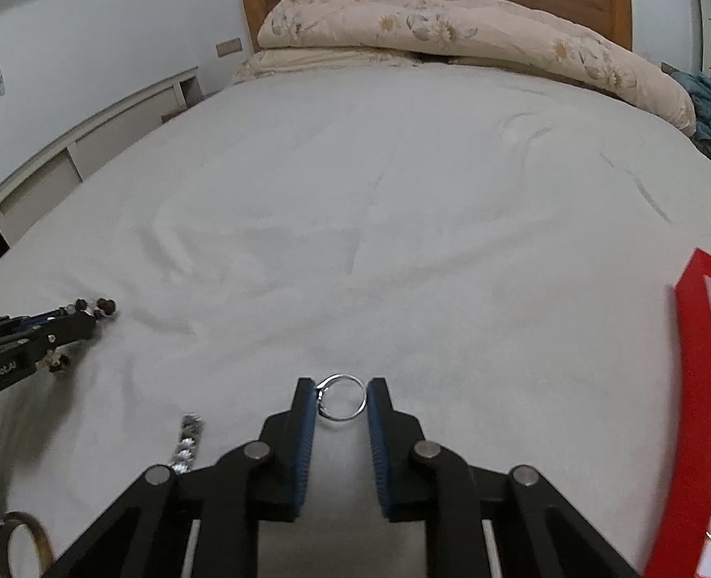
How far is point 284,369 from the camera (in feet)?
0.499

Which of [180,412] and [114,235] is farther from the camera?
[114,235]

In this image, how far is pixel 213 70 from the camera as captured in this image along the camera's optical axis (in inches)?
57.53

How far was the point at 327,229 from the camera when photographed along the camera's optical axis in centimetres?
23.0

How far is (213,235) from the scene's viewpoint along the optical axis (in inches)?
9.68

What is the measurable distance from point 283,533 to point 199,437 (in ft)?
0.196

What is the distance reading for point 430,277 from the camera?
18.5 centimetres

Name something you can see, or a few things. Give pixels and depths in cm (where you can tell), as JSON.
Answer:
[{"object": "folded floral duvet", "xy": [453, 32], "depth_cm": 74.4}, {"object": "brown bangle", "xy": [24, 551]}, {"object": "red jewelry box", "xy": [693, 422]}, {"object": "silver ring", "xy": [343, 396]}]

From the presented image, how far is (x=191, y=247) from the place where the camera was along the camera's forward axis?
238 millimetres

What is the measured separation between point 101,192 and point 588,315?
670 mm

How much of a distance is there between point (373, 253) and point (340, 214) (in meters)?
0.054

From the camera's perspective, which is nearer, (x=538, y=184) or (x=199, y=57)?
(x=538, y=184)

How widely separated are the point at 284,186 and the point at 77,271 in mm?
241

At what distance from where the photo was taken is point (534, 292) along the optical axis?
168 mm

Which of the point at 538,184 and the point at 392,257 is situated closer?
the point at 392,257

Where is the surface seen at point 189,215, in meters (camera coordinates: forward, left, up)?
(0.280, 0.158, 0.071)

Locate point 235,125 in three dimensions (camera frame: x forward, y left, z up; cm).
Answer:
(51.6, 21.5, 29.9)

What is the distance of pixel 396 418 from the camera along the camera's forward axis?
0.305 ft
